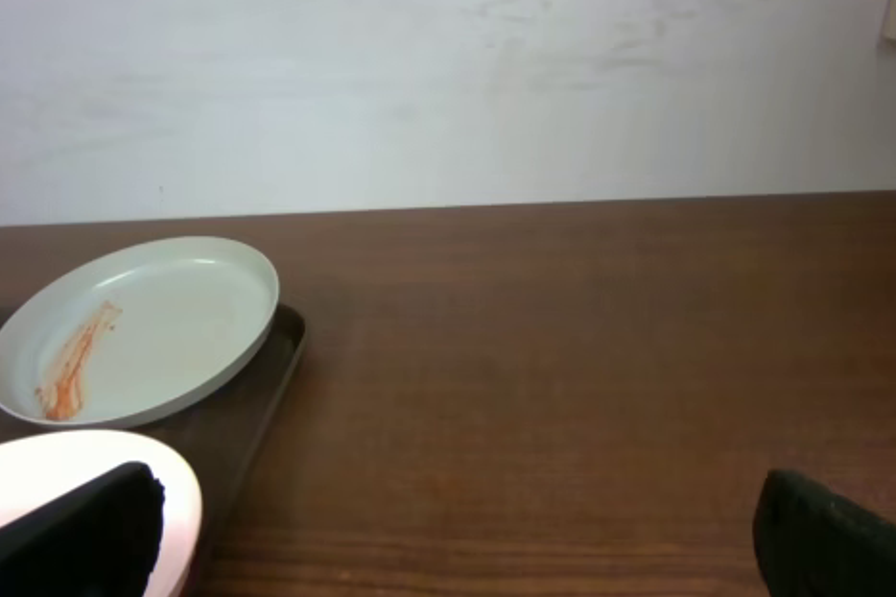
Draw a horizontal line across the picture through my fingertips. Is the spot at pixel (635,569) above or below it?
Below.

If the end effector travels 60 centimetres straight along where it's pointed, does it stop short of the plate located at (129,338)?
No.

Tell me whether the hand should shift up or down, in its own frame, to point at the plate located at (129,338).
Down.

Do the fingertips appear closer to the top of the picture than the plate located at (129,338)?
No.

